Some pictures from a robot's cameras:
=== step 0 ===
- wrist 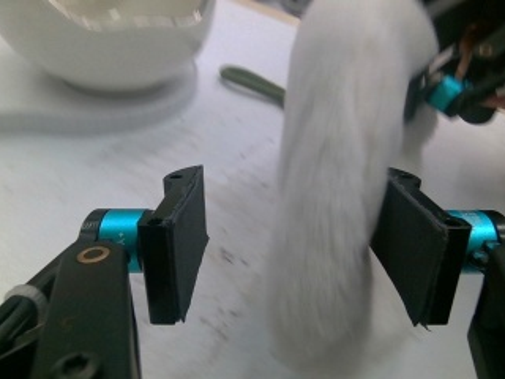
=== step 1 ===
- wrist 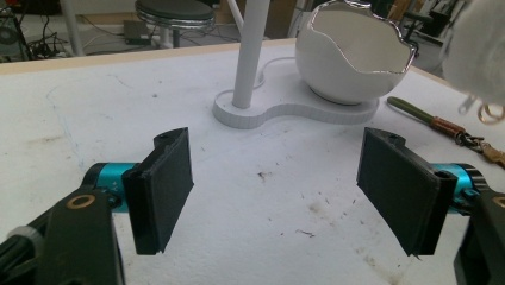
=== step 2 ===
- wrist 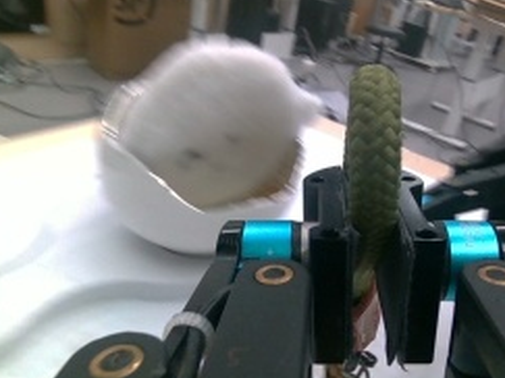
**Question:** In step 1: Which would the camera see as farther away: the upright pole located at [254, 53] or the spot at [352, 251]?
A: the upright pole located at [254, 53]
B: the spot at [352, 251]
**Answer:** A

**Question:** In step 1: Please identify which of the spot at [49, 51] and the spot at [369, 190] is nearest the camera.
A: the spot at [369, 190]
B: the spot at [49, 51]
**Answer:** A

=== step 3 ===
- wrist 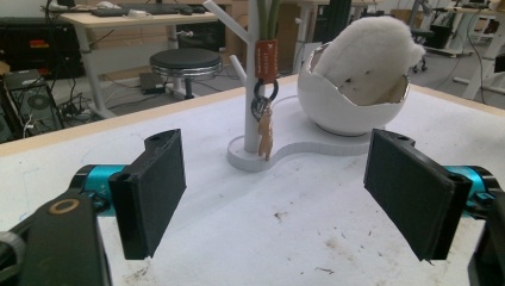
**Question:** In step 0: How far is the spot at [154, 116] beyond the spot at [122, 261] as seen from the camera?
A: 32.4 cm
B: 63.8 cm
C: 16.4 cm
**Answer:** C

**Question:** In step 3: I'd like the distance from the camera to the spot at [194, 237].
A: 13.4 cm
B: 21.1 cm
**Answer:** B

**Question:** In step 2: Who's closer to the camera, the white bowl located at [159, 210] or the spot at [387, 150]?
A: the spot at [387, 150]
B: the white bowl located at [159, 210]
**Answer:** A

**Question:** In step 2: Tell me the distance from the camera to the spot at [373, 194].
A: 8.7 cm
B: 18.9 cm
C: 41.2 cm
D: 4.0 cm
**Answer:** A

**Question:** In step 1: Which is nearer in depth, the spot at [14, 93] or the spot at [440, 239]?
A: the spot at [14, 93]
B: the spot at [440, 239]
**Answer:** B

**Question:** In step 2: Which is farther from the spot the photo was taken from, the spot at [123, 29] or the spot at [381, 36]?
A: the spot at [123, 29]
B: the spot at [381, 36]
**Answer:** B

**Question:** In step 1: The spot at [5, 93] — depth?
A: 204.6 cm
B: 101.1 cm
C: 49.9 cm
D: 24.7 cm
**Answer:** D

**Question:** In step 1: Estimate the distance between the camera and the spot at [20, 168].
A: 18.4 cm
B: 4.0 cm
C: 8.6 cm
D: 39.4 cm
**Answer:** A

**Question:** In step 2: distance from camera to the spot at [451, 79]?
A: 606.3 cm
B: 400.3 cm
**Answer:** B

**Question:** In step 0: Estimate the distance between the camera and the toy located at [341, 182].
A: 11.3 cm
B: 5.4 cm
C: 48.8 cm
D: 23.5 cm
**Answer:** A

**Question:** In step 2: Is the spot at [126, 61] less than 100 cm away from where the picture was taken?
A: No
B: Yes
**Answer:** A

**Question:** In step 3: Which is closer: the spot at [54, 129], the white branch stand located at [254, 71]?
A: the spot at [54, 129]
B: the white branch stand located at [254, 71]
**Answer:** B

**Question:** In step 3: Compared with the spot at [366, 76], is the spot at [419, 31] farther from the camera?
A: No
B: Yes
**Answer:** B

